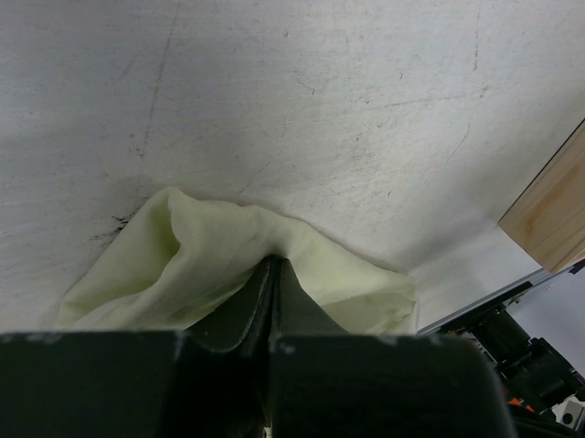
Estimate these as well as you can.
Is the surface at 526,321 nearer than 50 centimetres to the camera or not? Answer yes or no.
no
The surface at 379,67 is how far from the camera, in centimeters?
10.5
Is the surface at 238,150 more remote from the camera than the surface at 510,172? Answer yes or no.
no
